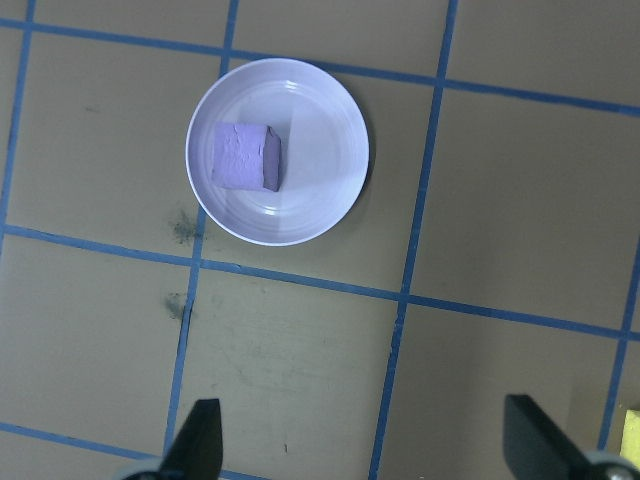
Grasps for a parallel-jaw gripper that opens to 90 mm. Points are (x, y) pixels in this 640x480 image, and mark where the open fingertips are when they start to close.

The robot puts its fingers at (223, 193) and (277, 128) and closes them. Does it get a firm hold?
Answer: Yes

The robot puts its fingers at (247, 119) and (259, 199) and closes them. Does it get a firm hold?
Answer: Yes

